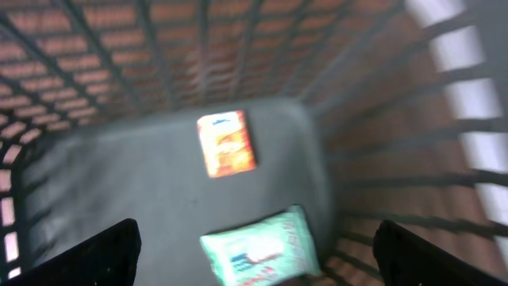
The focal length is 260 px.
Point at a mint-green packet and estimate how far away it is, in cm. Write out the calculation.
Location: (262, 253)
Opposite edges: (213, 270), (311, 238)
Size in pixels = √((311 - 213)² + (270 - 238)²) = 103 px
Actual size ≈ 12.5 cm
Distance from the camera = focal length · actual size / size in pixels = 260 · 12.5 / 103 = 31.6 cm
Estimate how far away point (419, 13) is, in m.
0.182
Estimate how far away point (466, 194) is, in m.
0.185
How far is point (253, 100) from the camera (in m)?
0.352
